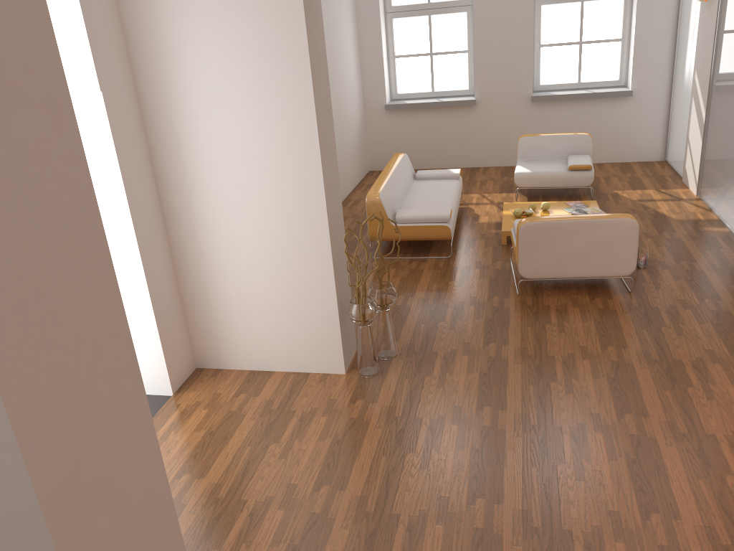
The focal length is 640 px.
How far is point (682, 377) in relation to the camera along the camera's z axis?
3983mm

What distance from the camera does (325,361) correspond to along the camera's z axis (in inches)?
171

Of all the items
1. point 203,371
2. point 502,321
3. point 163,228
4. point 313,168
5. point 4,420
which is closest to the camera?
point 4,420

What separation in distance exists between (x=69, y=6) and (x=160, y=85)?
2.06ft

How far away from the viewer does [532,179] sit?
7.62 metres

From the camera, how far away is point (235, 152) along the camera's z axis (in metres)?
3.90

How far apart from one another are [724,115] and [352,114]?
4601mm

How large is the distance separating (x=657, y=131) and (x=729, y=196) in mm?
2896

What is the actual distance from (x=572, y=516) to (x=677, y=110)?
276 inches

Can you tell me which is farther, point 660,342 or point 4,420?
point 660,342

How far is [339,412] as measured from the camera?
12.9 feet

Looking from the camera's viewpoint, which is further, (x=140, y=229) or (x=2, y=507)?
(x=140, y=229)

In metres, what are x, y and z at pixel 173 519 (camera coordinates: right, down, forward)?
(-0.66, 0.84, 2.19)

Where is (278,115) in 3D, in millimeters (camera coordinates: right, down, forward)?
(-522, -945, 3748)

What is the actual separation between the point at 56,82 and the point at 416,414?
2.82 metres

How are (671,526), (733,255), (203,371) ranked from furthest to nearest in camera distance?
(733,255) > (203,371) > (671,526)

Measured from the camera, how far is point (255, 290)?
14.0ft

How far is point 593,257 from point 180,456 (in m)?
3.38

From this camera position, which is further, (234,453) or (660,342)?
(660,342)

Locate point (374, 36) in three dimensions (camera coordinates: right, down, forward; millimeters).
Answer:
(108, -3434, 9158)

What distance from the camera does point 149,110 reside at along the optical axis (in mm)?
3913

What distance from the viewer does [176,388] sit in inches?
171

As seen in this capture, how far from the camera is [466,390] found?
159 inches
